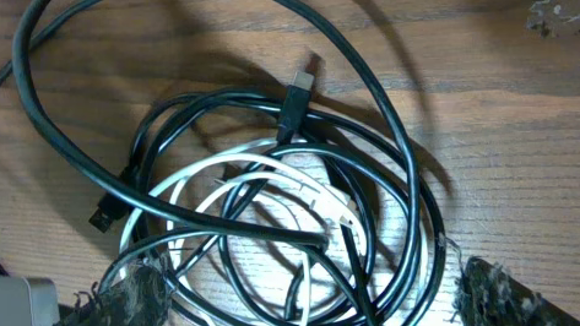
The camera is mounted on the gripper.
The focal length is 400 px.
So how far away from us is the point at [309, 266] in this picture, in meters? roughly 0.195 m
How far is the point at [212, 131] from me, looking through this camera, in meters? roughly 0.204 m
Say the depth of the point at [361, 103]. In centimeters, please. roughly 17.7 cm
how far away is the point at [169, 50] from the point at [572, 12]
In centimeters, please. roughly 17.5 cm
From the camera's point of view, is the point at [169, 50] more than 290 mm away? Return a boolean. false
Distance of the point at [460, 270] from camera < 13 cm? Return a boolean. false
